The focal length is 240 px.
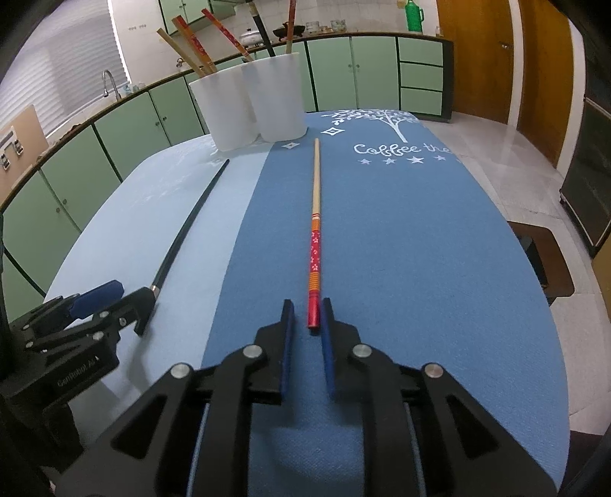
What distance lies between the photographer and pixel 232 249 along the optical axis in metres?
0.17

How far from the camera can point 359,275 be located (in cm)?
14.0

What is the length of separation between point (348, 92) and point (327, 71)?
0.26m

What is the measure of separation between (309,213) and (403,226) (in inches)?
2.91

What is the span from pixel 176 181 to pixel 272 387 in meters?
0.32

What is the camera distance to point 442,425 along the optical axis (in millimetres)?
38

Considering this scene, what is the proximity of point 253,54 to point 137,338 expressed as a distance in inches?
90.70

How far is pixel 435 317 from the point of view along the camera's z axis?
0.11 meters

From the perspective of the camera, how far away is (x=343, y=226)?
17.0 cm

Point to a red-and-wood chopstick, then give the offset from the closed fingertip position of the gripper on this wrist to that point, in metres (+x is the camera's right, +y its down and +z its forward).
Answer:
(314, 237), offset (0.005, -0.045, 0.033)

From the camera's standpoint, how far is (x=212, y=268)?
0.16 meters

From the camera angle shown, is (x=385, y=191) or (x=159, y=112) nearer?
(x=385, y=191)

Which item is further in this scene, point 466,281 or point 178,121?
point 178,121

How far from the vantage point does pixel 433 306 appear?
4.58 inches

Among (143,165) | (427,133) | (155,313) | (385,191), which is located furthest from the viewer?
(143,165)

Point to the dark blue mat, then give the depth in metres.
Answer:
(401,249), 0.147 metres

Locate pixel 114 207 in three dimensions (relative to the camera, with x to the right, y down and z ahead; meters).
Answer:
(-0.331, -0.074, 0.297)

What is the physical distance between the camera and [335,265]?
148 millimetres

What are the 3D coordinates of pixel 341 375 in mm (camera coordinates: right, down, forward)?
(11, 38, 64)
